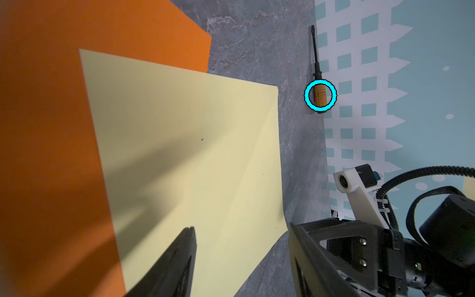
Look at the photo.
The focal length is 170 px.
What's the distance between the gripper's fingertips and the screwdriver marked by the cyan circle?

331 millimetres

